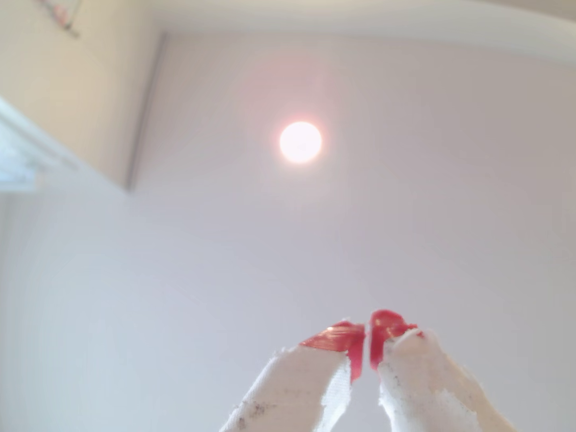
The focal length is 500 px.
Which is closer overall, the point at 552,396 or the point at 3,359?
the point at 552,396

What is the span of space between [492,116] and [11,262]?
0.897 metres

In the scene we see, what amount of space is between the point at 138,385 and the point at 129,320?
0.108m

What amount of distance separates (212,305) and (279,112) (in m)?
0.311

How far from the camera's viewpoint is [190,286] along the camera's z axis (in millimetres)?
734

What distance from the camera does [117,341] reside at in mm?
744

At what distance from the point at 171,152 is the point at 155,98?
0.343 feet

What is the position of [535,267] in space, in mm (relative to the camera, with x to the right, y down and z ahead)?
(370, 77, 663)

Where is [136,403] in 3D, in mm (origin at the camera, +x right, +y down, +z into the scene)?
(-257, 307, 726)

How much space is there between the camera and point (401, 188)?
0.708 m

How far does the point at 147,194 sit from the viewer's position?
2.504 feet

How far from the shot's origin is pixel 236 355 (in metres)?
0.710

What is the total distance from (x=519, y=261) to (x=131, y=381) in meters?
0.642

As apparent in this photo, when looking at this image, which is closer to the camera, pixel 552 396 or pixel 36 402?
pixel 552 396

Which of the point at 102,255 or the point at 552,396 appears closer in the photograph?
the point at 552,396

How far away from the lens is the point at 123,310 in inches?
29.44

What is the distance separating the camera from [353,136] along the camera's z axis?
2.387 feet

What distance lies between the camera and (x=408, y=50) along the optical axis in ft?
2.413

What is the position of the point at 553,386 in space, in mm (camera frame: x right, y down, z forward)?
(410, 268, 632)

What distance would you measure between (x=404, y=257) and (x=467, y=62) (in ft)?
1.096

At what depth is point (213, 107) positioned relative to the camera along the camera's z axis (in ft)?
2.509
